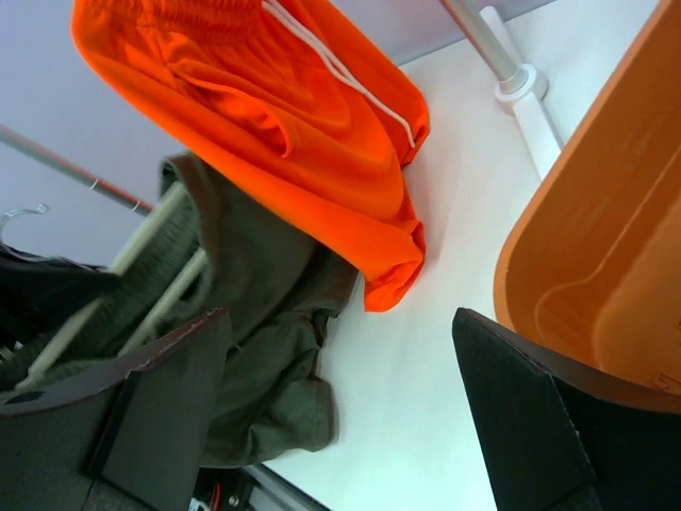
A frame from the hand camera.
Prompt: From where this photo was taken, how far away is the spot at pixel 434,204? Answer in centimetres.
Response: 55.9 centimetres

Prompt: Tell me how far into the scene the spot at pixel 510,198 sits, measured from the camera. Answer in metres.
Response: 0.483 metres

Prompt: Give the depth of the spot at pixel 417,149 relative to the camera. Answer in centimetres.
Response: 62.4 centimetres

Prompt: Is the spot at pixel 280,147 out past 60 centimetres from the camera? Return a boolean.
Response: False

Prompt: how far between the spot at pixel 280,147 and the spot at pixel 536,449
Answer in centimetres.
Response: 33.9 centimetres

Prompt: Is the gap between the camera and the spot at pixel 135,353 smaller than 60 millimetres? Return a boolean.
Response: False

